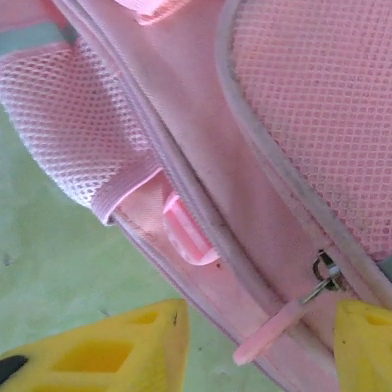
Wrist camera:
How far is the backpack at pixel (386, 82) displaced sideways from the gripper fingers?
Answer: right by 3 centimetres
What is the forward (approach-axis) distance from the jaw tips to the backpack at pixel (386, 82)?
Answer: 3 centimetres
